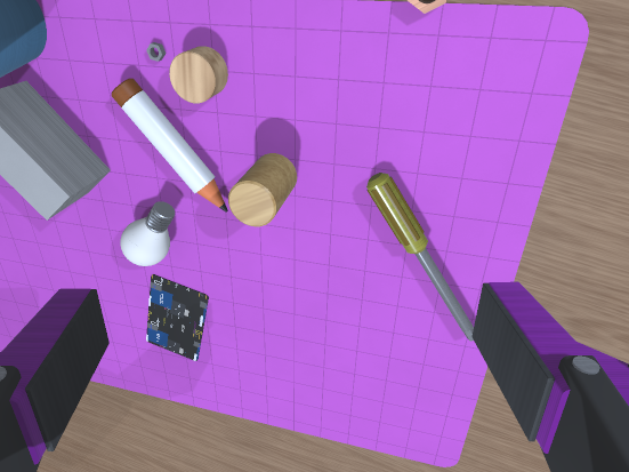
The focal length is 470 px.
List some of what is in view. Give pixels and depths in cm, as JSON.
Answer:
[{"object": "cylinder", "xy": [263, 190], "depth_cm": 27.7}, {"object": "nut", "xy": [437, 1], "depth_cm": 24.2}, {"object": "screwdriver", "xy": [413, 240], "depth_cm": 30.6}, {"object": "bulb", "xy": [148, 236], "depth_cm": 34.2}, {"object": "block", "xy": [31, 148], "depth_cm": 31.2}, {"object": "marker", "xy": [167, 141], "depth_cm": 31.2}]

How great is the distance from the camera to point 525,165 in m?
0.282

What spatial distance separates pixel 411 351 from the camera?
0.374 metres

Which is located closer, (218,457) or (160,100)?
(160,100)

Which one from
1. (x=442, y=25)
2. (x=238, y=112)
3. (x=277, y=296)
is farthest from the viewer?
(x=277, y=296)

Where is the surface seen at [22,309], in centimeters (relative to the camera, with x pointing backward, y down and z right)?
(-47.1, 7.4, -29.8)

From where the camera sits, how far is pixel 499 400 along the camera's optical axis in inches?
14.87

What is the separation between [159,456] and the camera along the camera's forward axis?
1.802 ft

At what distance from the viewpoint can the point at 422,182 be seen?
302 mm

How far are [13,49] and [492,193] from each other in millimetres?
306

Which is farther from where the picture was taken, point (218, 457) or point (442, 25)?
point (218, 457)

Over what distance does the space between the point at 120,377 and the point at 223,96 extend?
33.4cm

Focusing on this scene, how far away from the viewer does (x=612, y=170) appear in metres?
0.273

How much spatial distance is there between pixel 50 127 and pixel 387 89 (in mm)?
237

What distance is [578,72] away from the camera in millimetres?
253

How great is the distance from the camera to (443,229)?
31.5cm

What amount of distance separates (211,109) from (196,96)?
0.081ft

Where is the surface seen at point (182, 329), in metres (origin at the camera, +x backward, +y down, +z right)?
(-0.426, 0.085, -0.121)
